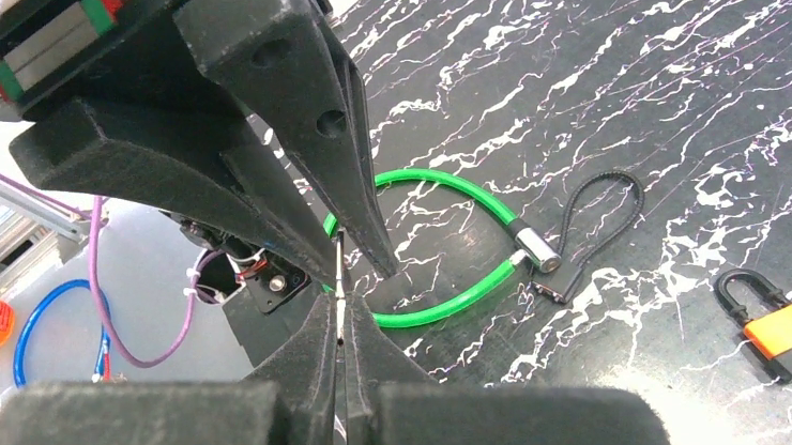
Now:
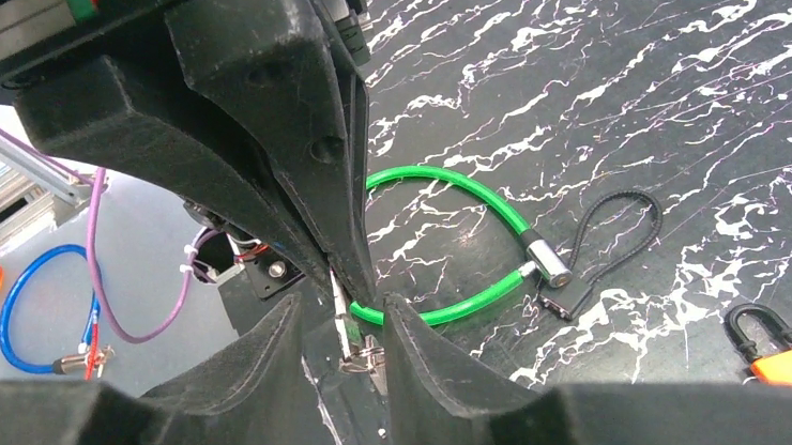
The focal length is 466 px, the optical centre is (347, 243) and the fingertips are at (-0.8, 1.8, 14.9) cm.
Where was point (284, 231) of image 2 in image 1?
[270, 230]
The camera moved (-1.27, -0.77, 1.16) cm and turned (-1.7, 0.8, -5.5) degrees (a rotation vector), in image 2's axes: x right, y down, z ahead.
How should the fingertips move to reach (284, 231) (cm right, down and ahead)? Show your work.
Same point in image 1: (270, 230)
Lens distortion: small
With the camera's turn undone = (270, 230) rotated by (1.7, -0.8, 5.5) degrees = (265, 208)
Disparity in y = 208 − 231 = -23 px
Pixels from centre = 208 − 243 = -35 px
Depth = (focal length × move down − pixels from centre × move ahead) ÷ disparity = (466 × (-0.77) − (-35) × 1.16) ÷ (-23) = (-358.82 − (-40.6)) ÷ (-23) = -318.22 ÷ (-23) = 13.8 cm
Right of the camera = (x − centre x) × depth ÷ focal length = (284 − 347) × 13.8 ÷ 466 = -1.9 cm
Down from the camera = (y − centre y) × depth ÷ focal length = (231 − 243) × 13.8 ÷ 466 = -0.4 cm
Offset = (right, down, depth) − fingertips = (-1.9, -0.4, 13.8) − (-0.8, 1.8, 14.9) = (-1.1, -2.2, -1.1) cm
Between the fingers? no
